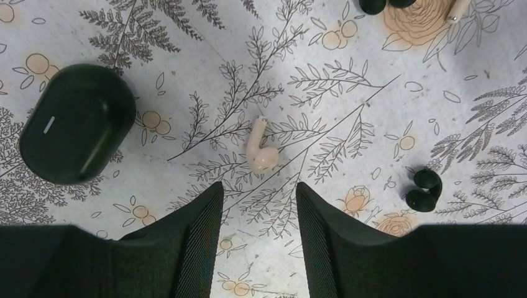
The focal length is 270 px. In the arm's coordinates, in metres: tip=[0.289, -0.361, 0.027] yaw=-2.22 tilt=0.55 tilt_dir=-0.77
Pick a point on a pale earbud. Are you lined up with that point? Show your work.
Pale earbud: at (262, 156)
Where the gripper would land: (259, 175)
Error right in the picture ~ 0.002 m
Error up in the picture ~ 0.013 m
Picture right, in the arm's axes = (cos(yaw), sin(yaw)) = (cos(-2.22), sin(-2.22)) = (-0.605, -0.797)
Picture up, in the arm's axes = (-sin(yaw), cos(yaw)) = (0.797, -0.605)
Move = error right * picture right + error up * picture up = 0.002 * (-0.605, -0.797) + 0.013 * (0.797, -0.605) = (0.009, -0.009) m
New position = tip + move = (0.289, -0.361) + (0.009, -0.009) = (0.298, -0.370) m
Distance to move = sqrt(0.009**2 + (-0.009)**2) = 0.013 m
Lined up (within 0.02 m)? 0.013 < 0.02, so yes
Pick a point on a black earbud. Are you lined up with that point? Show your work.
Black earbud: at (421, 200)
Where the gripper would land: (259, 175)
Error right in the picture ~ 0.100 m
Error up in the picture ~ -0.016 m
Picture right, in the arm's axes = (cos(yaw), sin(yaw)) = (cos(-2.22), sin(-2.22)) = (-0.605, -0.797)
Picture up, in the arm's axes = (-sin(yaw), cos(yaw)) = (0.797, -0.605)
Move = error right * picture right + error up * picture up = 0.100 * (-0.605, -0.797) + (-0.016) * (0.797, -0.605) = (-0.073, -0.070) m
New position = tip + move = (0.289, -0.361) + (-0.073, -0.070) = (0.216, -0.431) m
Distance to move = sqrt((-0.073)**2 + (-0.070)**2) = 0.101 m
Lined up (within 0.02 m)? 0.101 >= 0.02, so no
